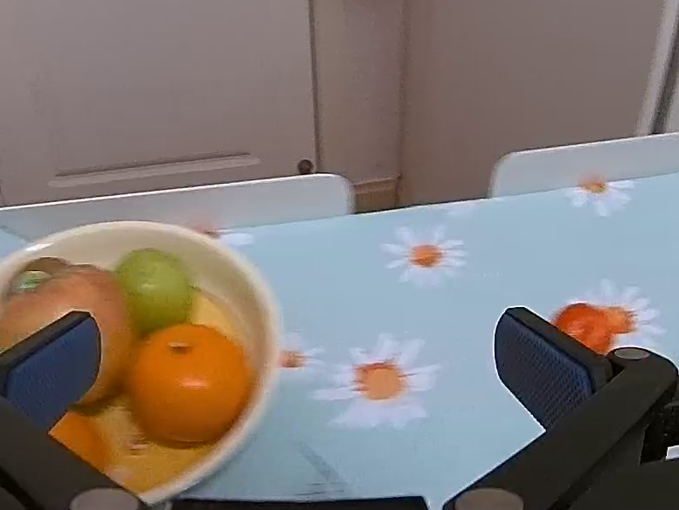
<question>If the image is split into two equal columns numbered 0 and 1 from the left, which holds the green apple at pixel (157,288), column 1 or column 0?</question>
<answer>column 0</answer>
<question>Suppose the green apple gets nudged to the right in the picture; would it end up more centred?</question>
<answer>yes</answer>
